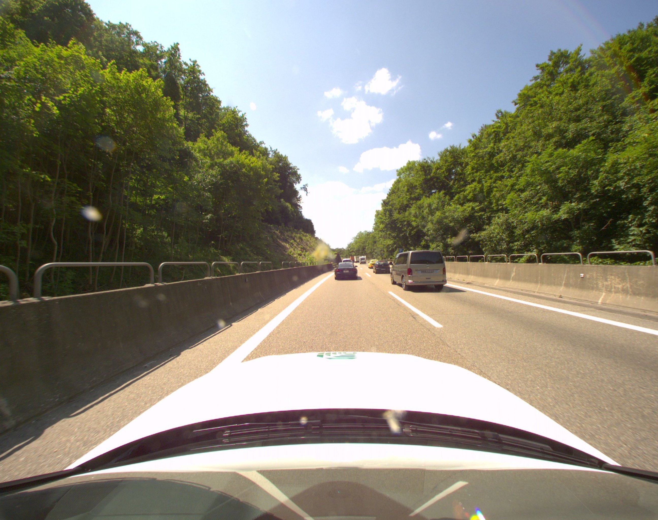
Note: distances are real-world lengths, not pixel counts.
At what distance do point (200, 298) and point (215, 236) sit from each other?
130 ft

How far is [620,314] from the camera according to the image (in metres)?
6.20

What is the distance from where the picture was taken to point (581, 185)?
14.1 m

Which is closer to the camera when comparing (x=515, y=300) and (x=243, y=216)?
(x=515, y=300)

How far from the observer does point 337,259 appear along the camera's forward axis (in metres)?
77.8

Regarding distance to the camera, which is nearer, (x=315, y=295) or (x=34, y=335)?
(x=34, y=335)

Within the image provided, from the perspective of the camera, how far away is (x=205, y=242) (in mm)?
40318

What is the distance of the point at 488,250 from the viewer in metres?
20.4

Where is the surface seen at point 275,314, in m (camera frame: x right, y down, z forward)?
(-1.68, 1.60, 7.10)

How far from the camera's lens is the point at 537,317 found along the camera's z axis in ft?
20.2

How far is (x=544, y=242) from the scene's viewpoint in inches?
607

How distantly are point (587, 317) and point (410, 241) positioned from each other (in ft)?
131

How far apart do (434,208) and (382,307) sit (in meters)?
26.7

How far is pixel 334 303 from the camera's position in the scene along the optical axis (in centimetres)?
872

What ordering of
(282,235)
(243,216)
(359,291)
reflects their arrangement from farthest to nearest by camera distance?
(282,235) > (243,216) > (359,291)

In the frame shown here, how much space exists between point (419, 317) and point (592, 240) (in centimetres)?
1684

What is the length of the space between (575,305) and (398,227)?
142 ft

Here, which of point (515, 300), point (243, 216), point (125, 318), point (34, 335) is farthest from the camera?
point (243, 216)

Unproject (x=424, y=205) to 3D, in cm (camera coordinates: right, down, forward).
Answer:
(1229, -714, 3330)

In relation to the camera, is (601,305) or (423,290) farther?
(423,290)

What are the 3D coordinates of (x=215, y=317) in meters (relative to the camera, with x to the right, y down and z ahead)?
(-2.91, 1.44, 6.08)

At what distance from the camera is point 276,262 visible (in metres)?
42.9

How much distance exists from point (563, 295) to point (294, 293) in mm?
10478
